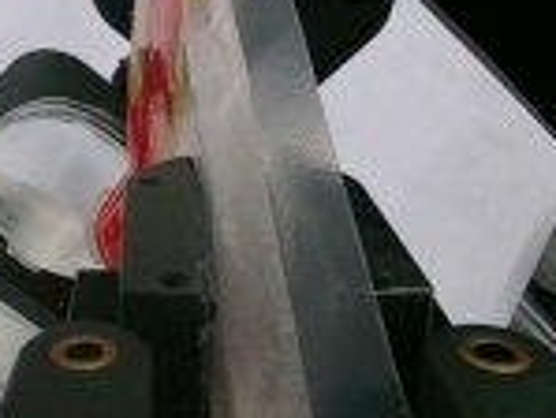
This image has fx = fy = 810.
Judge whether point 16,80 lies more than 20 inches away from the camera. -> No.
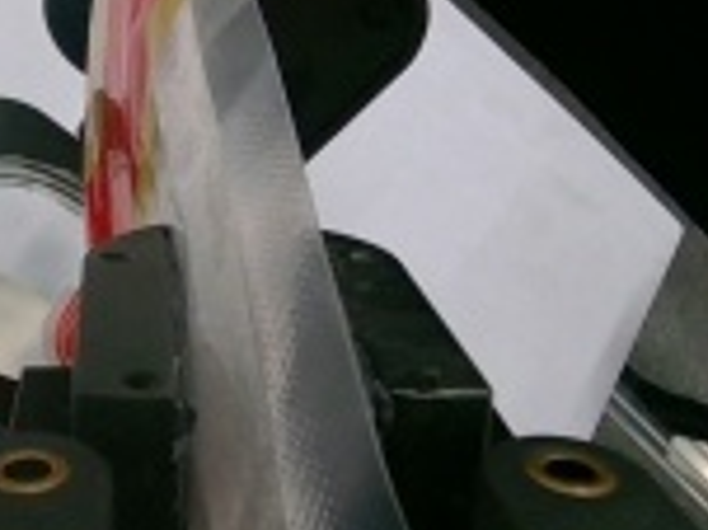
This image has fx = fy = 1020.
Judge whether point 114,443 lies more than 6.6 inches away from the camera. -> No.
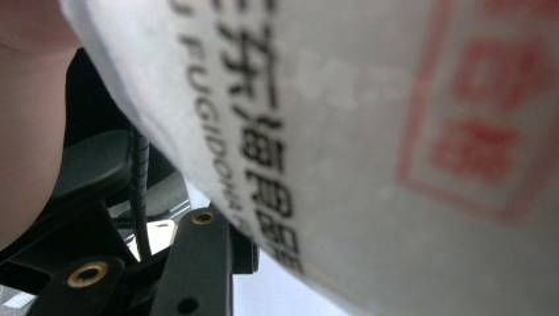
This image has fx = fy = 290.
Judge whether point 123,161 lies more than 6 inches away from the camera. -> Yes.
